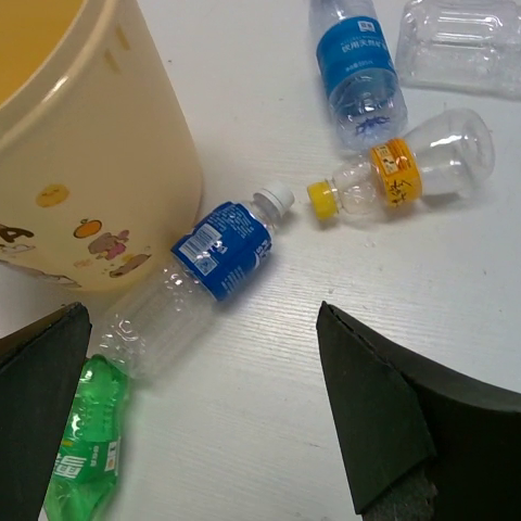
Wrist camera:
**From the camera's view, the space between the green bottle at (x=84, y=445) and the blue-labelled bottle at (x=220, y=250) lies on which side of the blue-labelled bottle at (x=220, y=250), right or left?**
left

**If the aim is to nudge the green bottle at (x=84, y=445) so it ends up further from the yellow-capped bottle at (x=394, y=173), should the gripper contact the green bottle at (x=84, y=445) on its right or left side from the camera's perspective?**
right

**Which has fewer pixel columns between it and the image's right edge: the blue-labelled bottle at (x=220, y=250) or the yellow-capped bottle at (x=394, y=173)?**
the yellow-capped bottle

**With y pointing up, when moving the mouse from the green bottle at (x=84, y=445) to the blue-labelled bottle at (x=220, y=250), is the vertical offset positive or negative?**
positive

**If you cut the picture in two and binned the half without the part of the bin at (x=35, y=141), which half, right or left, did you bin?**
right

